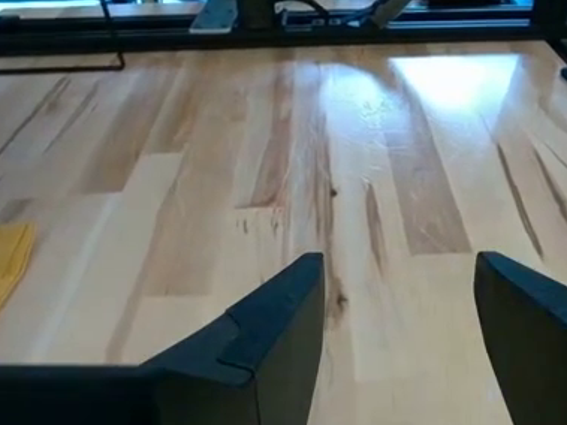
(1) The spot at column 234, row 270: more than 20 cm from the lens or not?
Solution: Yes
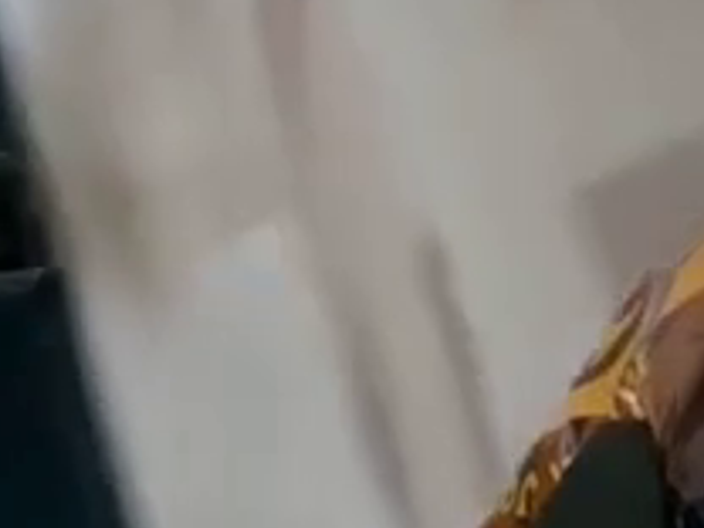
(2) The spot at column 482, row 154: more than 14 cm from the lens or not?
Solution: Yes
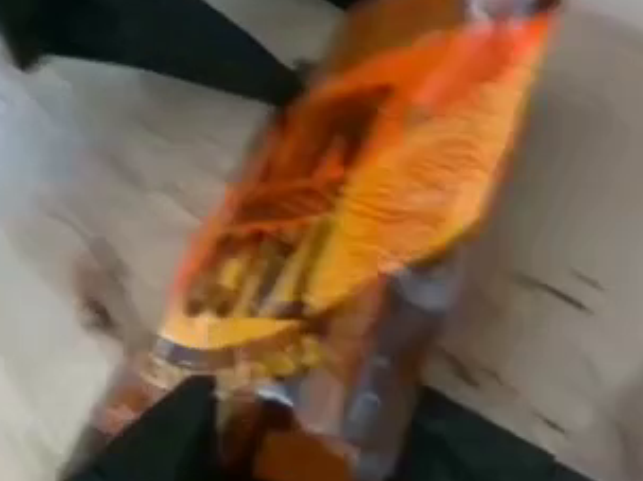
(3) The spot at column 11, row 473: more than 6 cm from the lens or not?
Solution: Yes
